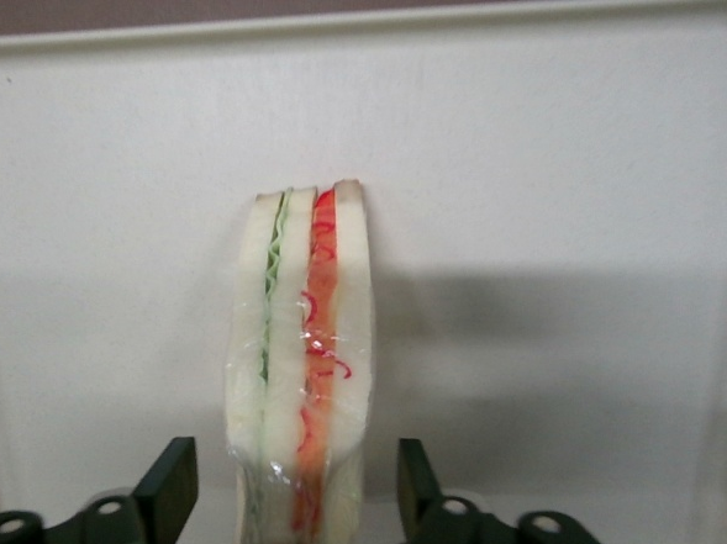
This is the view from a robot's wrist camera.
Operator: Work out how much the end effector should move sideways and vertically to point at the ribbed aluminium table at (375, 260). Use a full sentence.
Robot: I can't tell, because I don't see any ribbed aluminium table.
Operator: How long is a straight line from the fingertips to the sandwich? Use a full sentence.
Robot: The straight-line distance between the gripper tips and the sandwich is 0.033 m.
